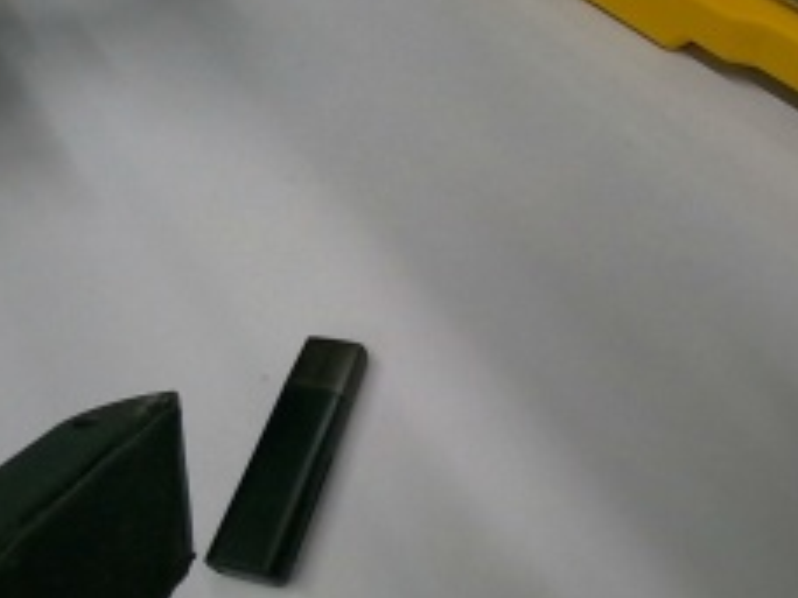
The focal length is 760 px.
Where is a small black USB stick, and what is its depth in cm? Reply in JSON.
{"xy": [264, 526], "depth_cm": 16.2}
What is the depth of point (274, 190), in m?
0.233
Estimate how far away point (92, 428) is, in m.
0.078
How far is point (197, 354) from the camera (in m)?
0.202
